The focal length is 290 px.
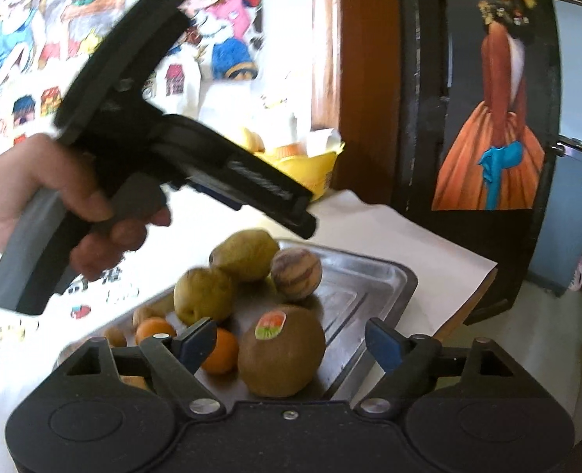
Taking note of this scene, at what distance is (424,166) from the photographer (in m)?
0.69

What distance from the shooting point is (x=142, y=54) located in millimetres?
95

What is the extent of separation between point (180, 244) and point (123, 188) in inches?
10.05

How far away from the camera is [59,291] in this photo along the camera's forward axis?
125mm

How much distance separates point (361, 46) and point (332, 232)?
1.318 feet

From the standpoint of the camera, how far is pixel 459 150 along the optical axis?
0.69m

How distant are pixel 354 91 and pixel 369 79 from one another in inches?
2.21

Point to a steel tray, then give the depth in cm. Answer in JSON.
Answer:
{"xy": [365, 290], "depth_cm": 26.6}

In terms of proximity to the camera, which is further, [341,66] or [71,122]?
[341,66]

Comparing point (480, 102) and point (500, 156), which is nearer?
point (480, 102)

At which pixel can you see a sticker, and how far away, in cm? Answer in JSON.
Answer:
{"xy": [270, 325], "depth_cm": 16.2}

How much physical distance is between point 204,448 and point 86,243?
4.91 inches

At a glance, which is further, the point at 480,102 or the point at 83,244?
the point at 480,102

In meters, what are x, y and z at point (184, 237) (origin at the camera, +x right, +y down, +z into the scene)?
(-0.152, 0.000, 0.398)

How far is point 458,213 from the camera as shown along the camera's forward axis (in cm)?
78.2

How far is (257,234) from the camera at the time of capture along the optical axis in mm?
289

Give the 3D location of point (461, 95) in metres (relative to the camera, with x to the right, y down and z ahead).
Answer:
(0.454, -0.384, 0.620)

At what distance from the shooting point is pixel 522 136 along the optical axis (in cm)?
71.6

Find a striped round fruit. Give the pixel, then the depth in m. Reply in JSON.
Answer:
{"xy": [295, 274], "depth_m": 0.242}

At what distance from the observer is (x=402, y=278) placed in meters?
0.26
